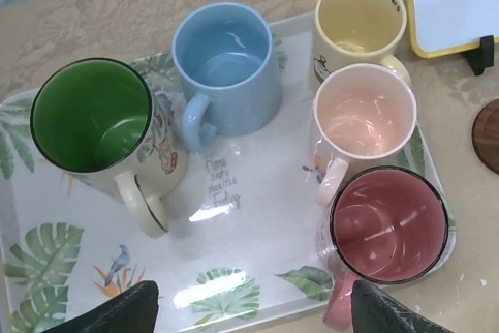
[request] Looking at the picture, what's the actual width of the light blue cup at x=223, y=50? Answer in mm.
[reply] Just about 90 millimetres.
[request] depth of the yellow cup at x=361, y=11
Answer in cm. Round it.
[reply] Estimated at 39 centimetres.
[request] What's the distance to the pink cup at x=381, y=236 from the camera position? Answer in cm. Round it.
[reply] 40 centimetres from the camera.
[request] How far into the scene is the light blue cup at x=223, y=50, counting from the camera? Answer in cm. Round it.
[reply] Somewhere near 43 centimetres.
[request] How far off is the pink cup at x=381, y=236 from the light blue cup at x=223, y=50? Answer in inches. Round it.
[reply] approx 10 inches
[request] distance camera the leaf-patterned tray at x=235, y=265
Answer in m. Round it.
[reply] Looks like 0.41 metres.
